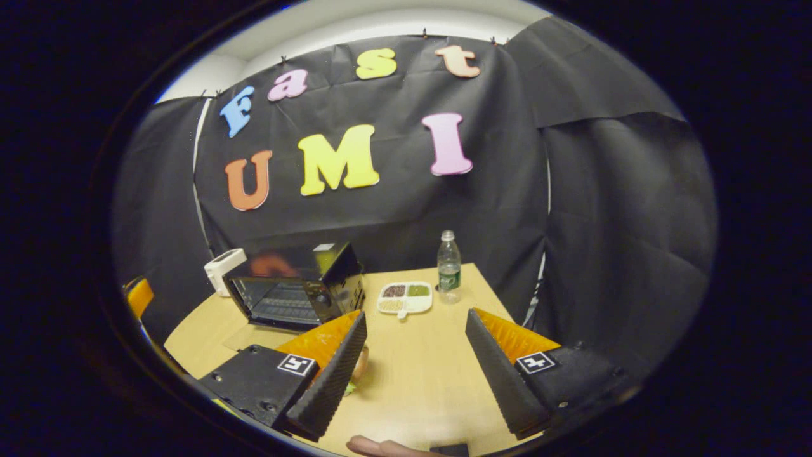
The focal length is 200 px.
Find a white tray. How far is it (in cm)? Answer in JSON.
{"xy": [415, 303], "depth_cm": 53.9}
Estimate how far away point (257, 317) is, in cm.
42.8
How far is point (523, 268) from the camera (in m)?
0.874
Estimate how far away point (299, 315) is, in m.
0.464
